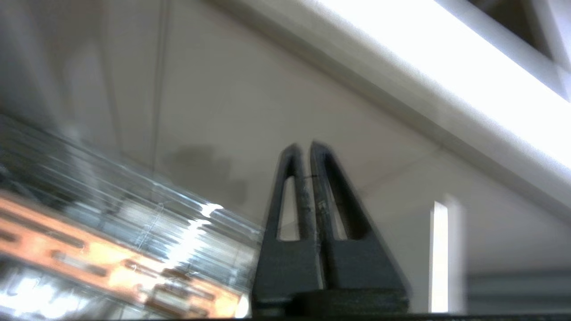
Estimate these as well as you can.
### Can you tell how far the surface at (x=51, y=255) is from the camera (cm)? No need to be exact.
32 cm.

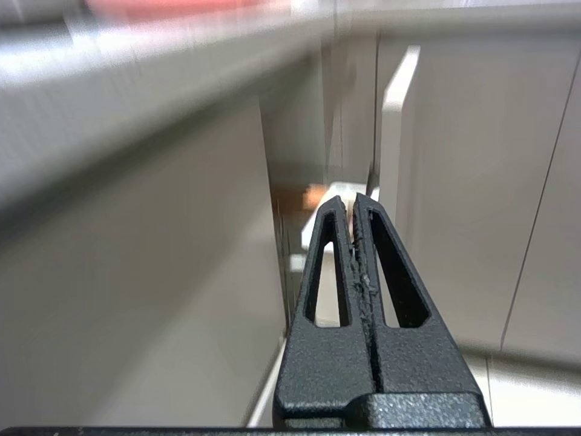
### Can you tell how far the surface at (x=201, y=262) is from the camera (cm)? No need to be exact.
33 cm.

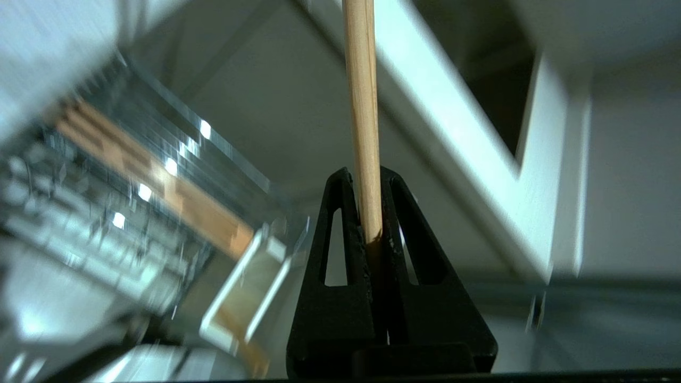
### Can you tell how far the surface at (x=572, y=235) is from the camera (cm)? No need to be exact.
62 cm.

